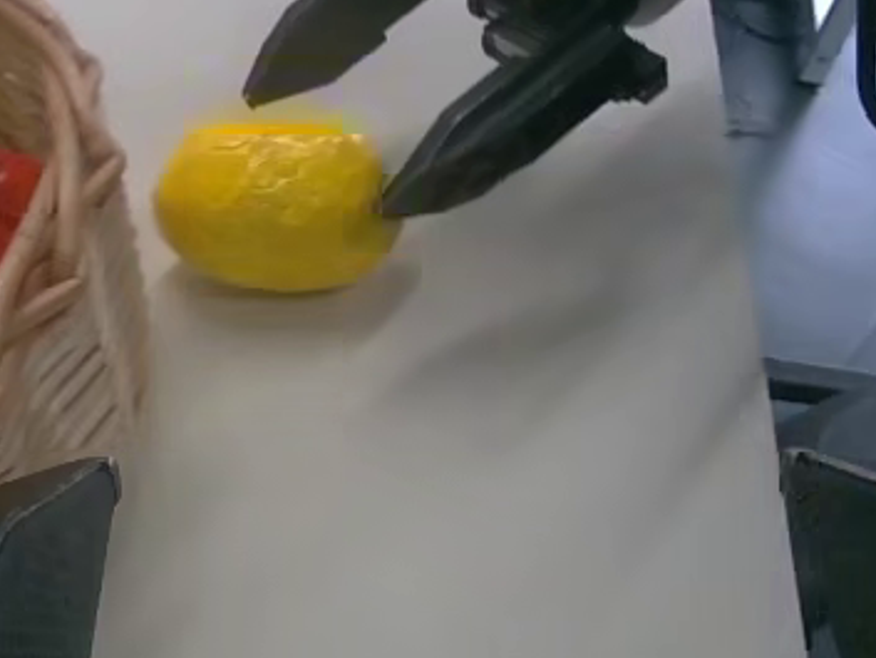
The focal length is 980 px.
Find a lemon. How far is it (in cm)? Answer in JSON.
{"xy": [269, 207], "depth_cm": 27.1}
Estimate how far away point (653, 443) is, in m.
0.281
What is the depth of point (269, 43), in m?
0.306
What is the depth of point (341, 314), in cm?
30.2
